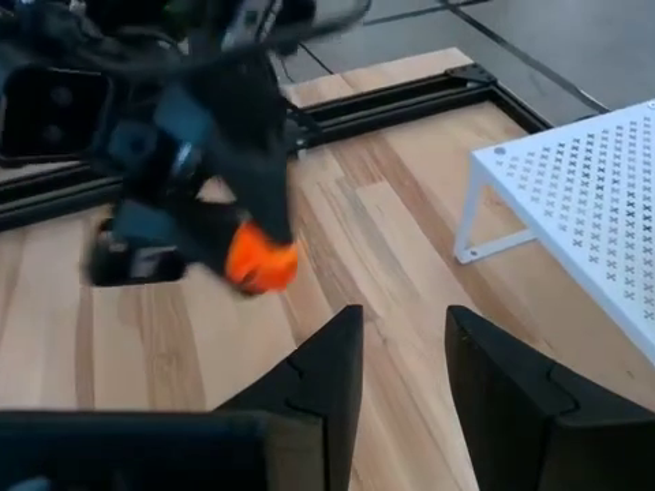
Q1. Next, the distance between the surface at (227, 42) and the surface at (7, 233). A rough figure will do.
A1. About 19 inches.

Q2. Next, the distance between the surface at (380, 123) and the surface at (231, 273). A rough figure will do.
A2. About 20 inches.

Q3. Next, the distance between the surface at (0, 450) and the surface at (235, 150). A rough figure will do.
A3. About 6 inches.

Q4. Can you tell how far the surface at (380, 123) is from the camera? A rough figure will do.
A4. About 25 inches.

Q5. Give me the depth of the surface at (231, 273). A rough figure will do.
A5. About 7 inches.

